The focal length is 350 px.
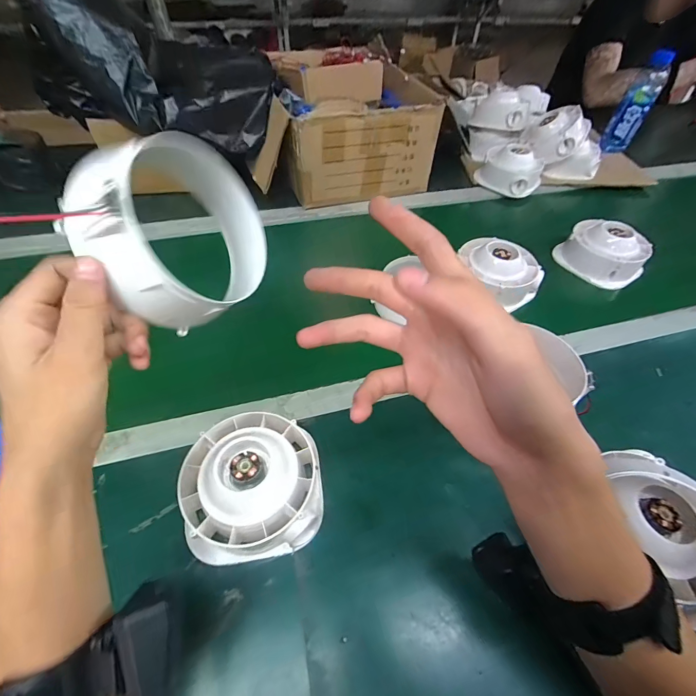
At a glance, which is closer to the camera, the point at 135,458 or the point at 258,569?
the point at 258,569

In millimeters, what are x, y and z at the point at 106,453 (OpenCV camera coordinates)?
(-268, 117, 388)

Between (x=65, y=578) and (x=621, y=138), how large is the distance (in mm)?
1301

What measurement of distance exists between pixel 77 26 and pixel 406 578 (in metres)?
0.824

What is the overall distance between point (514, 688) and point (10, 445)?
0.406 meters

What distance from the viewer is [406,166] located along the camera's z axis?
0.714 m

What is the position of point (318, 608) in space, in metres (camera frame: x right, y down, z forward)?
(-0.026, 0.238, 0.318)

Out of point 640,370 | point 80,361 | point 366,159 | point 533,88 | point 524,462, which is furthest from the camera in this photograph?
point 533,88

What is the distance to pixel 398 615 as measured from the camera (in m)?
0.324

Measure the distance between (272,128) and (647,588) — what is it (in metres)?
0.750

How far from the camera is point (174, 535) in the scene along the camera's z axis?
0.346 metres

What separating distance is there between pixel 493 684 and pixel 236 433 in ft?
1.023

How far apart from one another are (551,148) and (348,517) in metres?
0.864

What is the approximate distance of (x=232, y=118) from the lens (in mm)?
603

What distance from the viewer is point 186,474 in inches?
13.32

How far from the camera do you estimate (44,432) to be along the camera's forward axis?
0.194 meters

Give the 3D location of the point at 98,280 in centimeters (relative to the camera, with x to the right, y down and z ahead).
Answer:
(-14.9, -4.0, 20.9)

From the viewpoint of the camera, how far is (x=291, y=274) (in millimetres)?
781

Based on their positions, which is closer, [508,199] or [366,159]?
[366,159]

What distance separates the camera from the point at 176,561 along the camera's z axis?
12.89 inches

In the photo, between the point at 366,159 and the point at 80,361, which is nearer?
the point at 80,361

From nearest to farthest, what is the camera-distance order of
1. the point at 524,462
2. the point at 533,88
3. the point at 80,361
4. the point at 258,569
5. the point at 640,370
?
1. the point at 524,462
2. the point at 80,361
3. the point at 258,569
4. the point at 640,370
5. the point at 533,88

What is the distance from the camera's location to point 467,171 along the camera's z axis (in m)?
0.817
